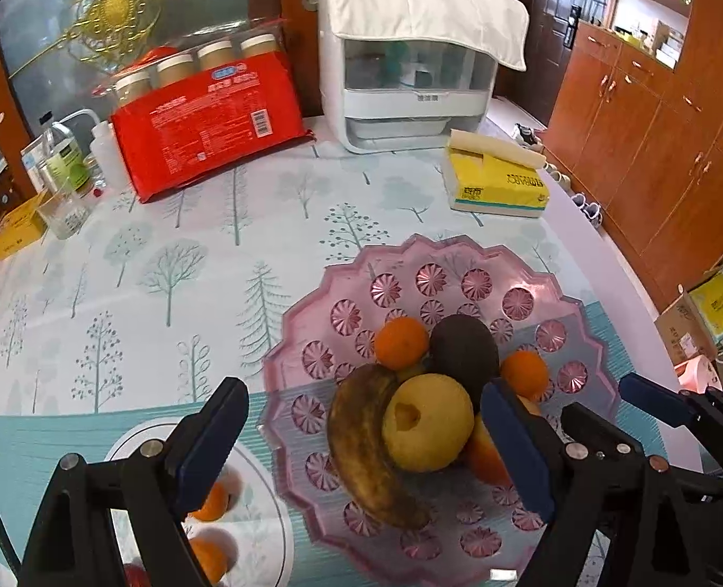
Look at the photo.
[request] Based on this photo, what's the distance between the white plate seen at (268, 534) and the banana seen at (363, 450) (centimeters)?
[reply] 12.0cm
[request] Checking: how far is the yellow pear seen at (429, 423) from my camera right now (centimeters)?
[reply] 19.4cm
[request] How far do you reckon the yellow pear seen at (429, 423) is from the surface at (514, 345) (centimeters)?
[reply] 12.9cm
